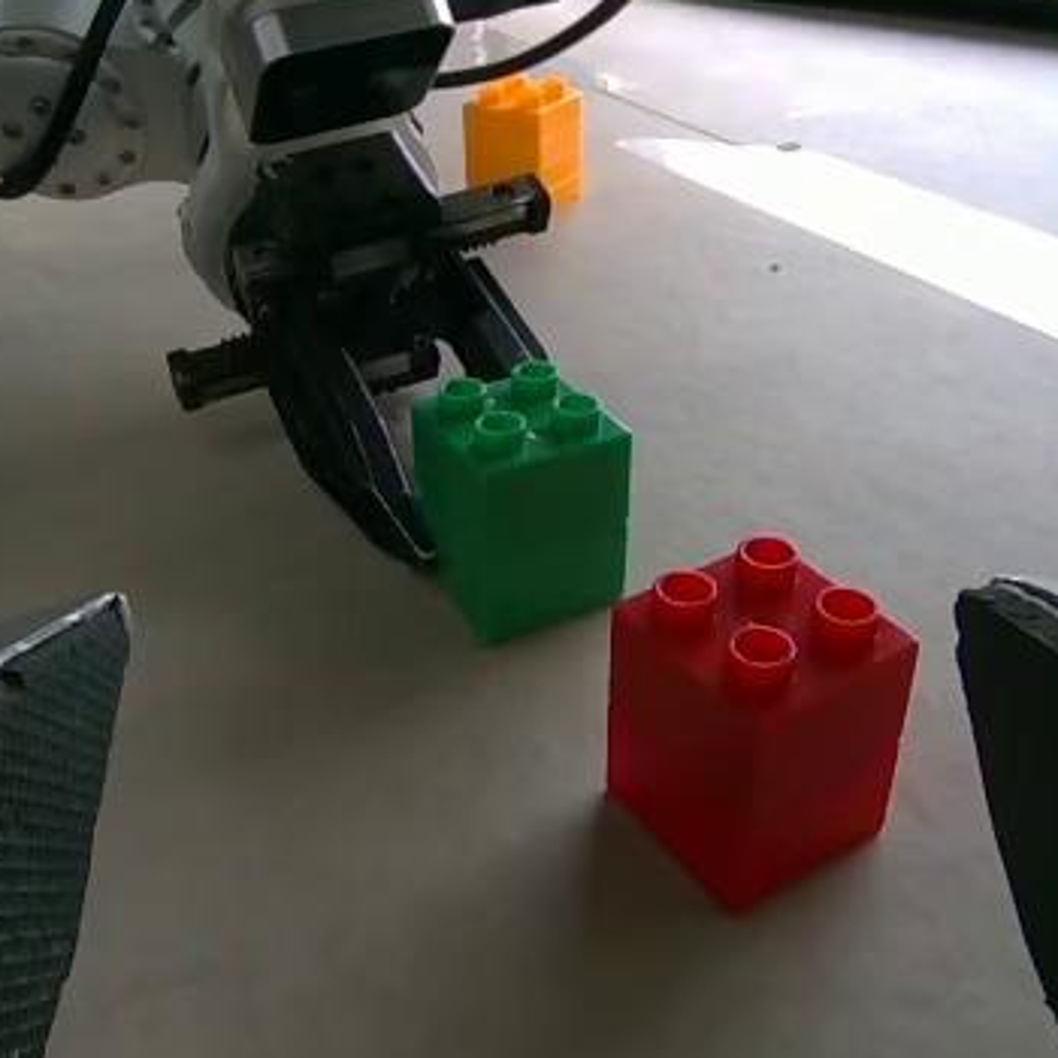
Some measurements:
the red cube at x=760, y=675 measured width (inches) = 2.0
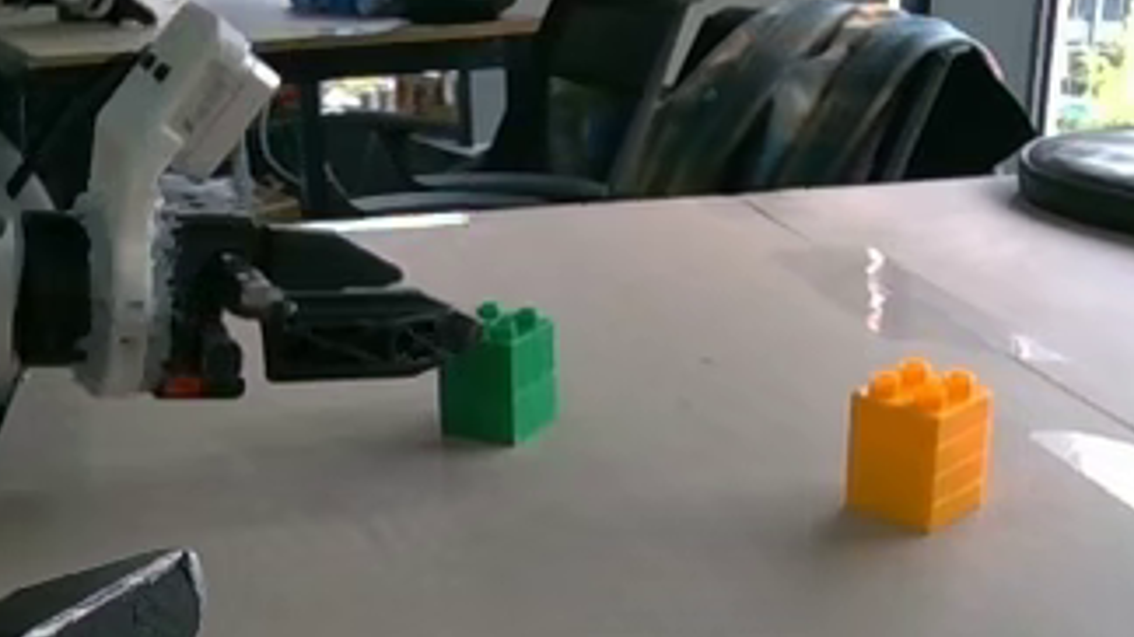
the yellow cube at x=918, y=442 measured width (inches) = 1.6
